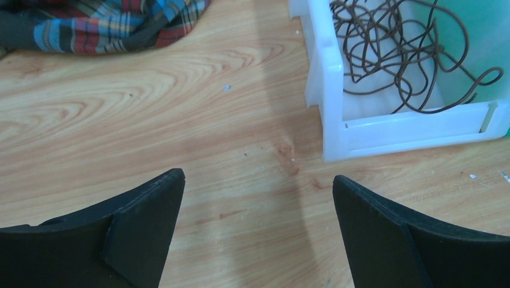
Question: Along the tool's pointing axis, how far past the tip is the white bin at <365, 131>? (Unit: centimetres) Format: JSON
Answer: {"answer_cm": 3}

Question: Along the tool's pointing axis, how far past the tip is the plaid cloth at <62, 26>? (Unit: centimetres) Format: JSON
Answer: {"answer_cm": 13}

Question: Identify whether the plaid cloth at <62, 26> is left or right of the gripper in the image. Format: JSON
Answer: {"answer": "left"}

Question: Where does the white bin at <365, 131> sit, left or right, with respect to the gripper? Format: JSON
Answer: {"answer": "right"}

